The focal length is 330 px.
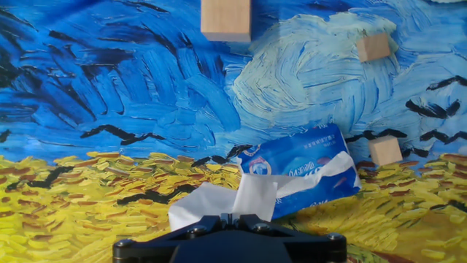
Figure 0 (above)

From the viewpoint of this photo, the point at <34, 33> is 0.467m away.
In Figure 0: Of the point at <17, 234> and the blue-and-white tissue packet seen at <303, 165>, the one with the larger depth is the point at <17, 234>.
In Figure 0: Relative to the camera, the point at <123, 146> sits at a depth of 0.475m.
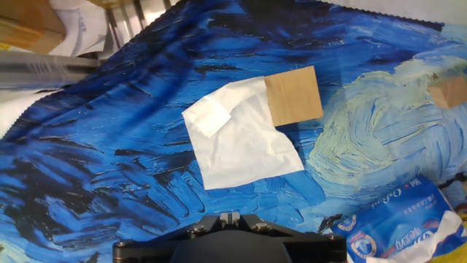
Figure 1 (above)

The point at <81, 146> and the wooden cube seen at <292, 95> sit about 0.303m from each other.
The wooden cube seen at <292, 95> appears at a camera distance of 0.381m.
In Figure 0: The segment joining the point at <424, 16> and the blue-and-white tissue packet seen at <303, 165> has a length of 0.254m.
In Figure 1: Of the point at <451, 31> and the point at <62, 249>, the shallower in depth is the point at <451, 31>.
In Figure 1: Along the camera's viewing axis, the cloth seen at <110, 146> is 0.463m out.
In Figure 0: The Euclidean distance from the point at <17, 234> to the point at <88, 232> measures 0.110m.
